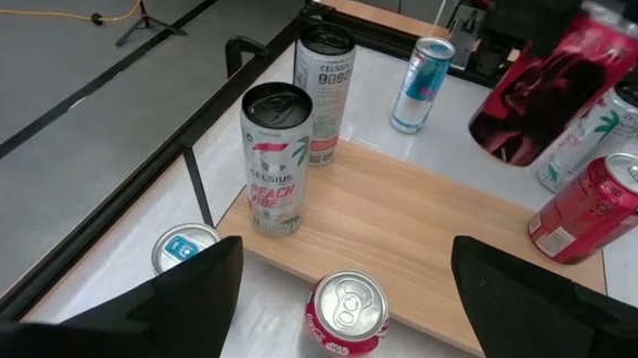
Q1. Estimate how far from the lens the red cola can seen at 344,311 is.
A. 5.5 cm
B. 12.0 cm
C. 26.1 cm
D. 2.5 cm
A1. C. 26.1 cm

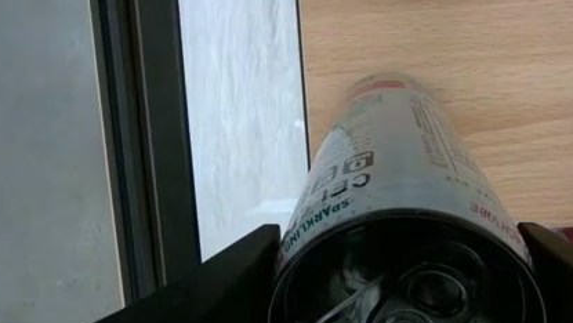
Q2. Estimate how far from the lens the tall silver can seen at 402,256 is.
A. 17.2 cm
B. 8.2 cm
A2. B. 8.2 cm

